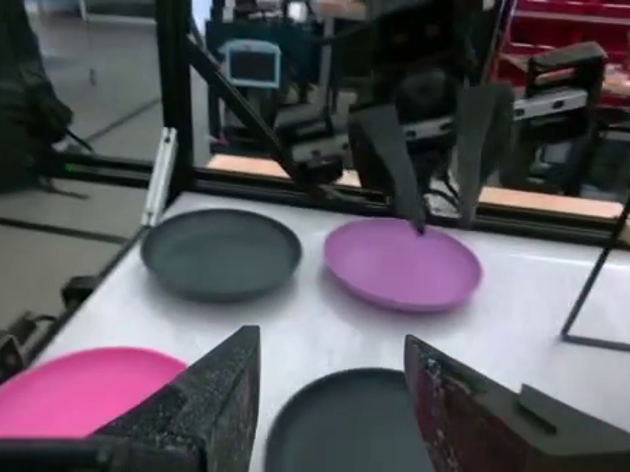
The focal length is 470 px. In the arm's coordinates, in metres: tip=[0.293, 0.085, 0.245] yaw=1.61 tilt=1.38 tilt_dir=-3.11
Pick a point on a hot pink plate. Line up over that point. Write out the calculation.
Hot pink plate: pixel (65, 397)
Going straight down, the gripper lands: below the image
Offset right in the image ≈ -0.185 m
Offset up in the image ≈ 0.185 m
Image right, in the arm's axes = (cos(yaw), sin(yaw)) = (cos(1.61), sin(1.61)) = (-0.039, 0.999)
Image up, in the arm's axes = (-sin(yaw), cos(yaw)) = (-0.999, -0.039)
Move = offset right · image right + offset up · image up = -0.185 · (-0.039, 0.999) + 0.185 · (-0.999, -0.039) = (-0.178, -0.192) m
Target = tip + move = (0.293, 0.085) + (-0.178, -0.192) = (0.115, -0.107) m
Length of the move = √((-0.178)² + (-0.192)²) = 0.262 m
Lined up before the move (within 0.02 m)? 0.262 ≥ 0.02, so no
